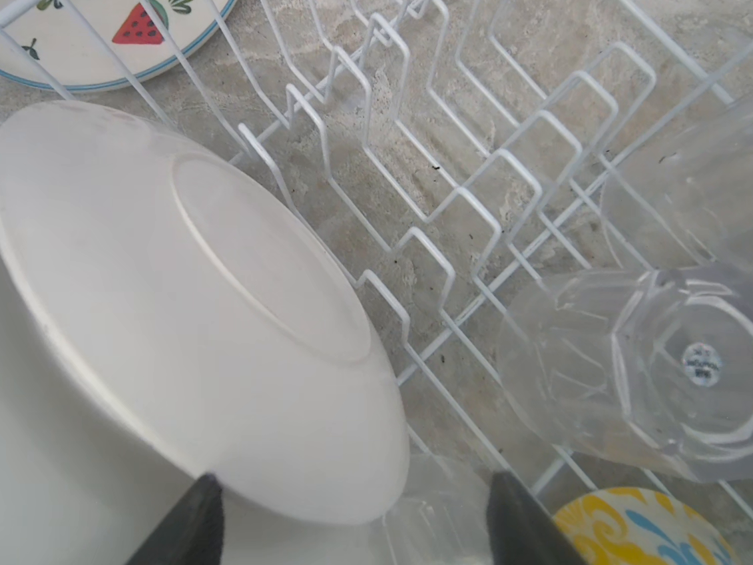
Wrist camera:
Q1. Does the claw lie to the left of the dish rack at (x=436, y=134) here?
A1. Yes

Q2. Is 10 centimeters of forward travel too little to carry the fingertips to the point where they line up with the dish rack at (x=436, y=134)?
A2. Yes

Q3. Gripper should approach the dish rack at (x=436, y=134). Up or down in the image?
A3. Up

